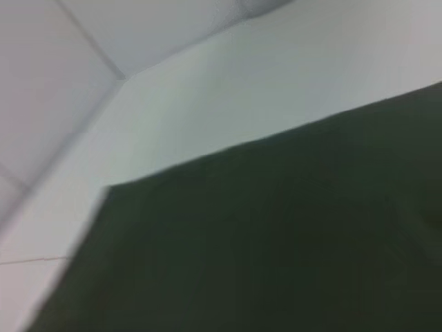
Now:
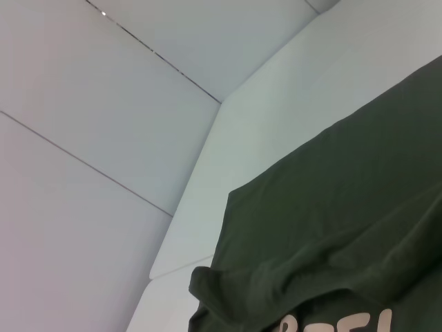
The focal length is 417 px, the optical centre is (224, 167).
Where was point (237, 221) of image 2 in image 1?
[108, 223]
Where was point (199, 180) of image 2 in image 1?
[77, 158]
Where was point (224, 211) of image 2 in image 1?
[96, 205]
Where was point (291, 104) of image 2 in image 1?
[200, 105]
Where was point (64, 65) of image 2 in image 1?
out of view
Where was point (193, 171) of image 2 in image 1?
[71, 145]
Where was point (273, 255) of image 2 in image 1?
[141, 280]
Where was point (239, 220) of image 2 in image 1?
[111, 223]
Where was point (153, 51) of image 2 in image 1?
out of view
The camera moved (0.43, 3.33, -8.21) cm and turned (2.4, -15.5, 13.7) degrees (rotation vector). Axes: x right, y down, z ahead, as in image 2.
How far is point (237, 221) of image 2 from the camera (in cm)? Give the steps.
In image 1: (108, 223)
Lens distortion: small
With the camera's turn undone = (108, 223) rotated by (-2.4, 15.5, -13.7) degrees = (240, 251)
Disparity in y = 251 − 221 = 30 px
Pixels from centre = 251 − 167 = 84 px
Depth = (focal length × move down − pixels from centre × move ahead) / disparity = (417 × 3.33 − 84 × (-8.21)) / 30 = (1388.61 − (-689.64)) / 30 = 2078.25 / 30 = 69.3 cm
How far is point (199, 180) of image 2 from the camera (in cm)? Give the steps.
In image 1: (77, 158)
Lens distortion: small
With the camera's turn undone = (77, 158) rotated by (-2.4, 15.5, -13.7) degrees = (198, 196)
Disparity in y = 196 − 180 = 16 px
Pixels from centre = 196 − 167 = 29 px
Depth = (focal length × move down − pixels from centre × move ahead) / disparity = (417 × 3.33 − 29 × (-8.21)) / 16 = (1388.61 − (-238.09)) / 16 = 1626.7 / 16 = 101.7 cm
